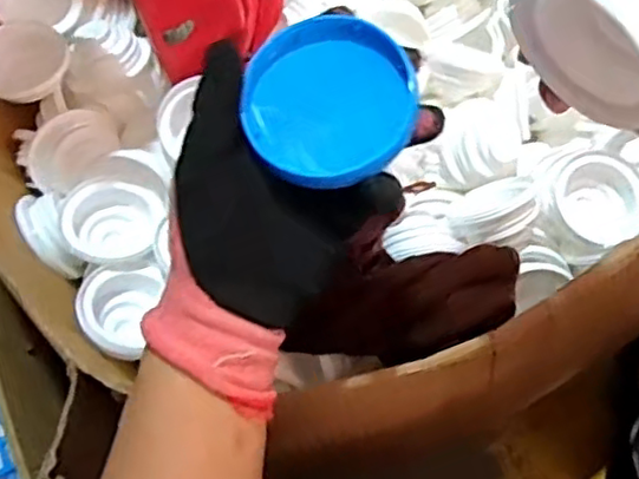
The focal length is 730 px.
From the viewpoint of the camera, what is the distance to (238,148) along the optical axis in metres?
0.326

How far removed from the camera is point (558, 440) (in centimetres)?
83.5

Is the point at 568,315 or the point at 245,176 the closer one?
the point at 245,176

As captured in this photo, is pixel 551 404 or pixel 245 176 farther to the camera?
pixel 551 404

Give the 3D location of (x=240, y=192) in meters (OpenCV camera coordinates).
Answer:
(-0.035, -0.022, 0.327)

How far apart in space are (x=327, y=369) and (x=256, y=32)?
0.840 feet

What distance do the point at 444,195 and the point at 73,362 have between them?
0.314 m

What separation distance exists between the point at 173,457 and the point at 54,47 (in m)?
0.437

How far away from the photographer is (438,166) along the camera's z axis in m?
0.616

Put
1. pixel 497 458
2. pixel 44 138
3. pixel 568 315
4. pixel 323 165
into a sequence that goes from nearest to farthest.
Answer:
pixel 323 165, pixel 568 315, pixel 44 138, pixel 497 458

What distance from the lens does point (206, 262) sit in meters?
0.320

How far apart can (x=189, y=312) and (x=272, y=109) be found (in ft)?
0.316

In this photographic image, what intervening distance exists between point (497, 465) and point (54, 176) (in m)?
0.533

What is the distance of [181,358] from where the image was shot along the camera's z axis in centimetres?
32.1

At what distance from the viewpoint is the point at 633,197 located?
22.07 inches

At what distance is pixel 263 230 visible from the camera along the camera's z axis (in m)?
0.330

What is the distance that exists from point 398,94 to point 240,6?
0.883 ft

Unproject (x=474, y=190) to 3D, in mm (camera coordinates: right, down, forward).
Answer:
(130, -42, 604)

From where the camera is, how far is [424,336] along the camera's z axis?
524 millimetres

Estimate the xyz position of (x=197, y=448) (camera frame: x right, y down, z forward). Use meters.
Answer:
(-0.050, 0.085, 0.320)

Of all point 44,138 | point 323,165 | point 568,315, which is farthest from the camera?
point 44,138

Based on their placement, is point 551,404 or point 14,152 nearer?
point 14,152

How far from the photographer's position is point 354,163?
0.321 metres
